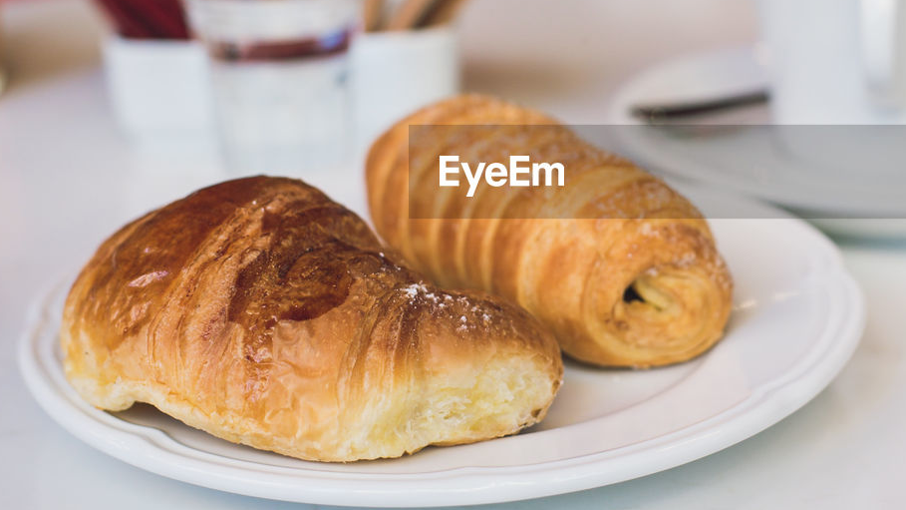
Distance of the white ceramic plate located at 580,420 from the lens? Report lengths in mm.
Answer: It's 451 millimetres away.
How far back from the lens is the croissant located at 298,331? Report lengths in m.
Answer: I'd say 0.428 metres.
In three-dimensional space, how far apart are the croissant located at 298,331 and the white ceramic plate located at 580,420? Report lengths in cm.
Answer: Best guess: 7.0 centimetres.
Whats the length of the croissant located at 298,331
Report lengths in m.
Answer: Roughly 0.110 metres at its longest.
